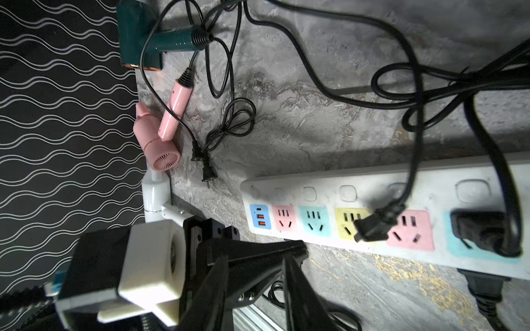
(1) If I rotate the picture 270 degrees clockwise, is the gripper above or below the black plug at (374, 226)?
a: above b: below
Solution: b
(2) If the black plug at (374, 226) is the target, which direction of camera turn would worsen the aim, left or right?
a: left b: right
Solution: a
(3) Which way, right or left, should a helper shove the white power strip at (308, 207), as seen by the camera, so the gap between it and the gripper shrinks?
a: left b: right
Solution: a
